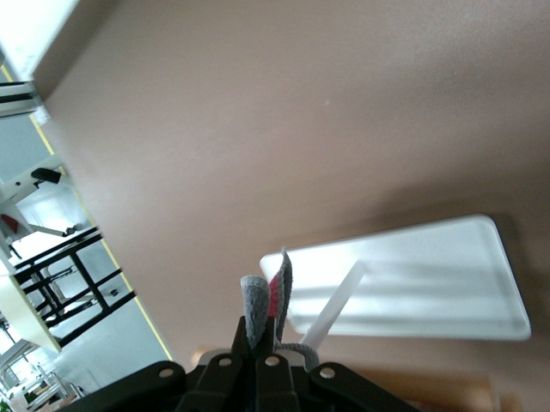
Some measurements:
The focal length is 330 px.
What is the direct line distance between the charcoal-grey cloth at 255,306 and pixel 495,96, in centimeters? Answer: That's roughly 19.3 cm.
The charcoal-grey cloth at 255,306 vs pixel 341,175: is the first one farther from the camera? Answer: no
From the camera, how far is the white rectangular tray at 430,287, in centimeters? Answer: 28.1 cm.
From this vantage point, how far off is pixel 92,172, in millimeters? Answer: 534 mm, roughly.
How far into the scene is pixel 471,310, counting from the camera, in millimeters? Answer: The depth is 268 mm.
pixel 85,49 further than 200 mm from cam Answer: yes
